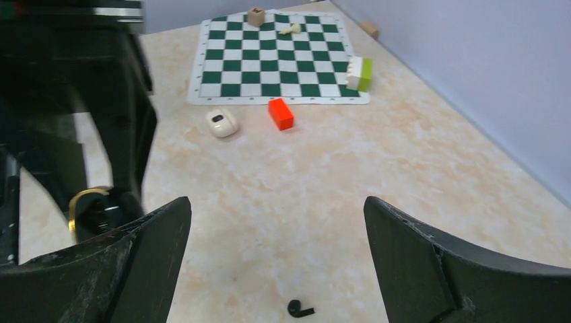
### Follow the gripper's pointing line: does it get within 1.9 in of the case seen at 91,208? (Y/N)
N.

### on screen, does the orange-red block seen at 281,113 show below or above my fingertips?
In the photo, the orange-red block seen at 281,113 is above the fingertips.

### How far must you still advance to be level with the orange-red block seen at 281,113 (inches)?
Close to 11.4 in.

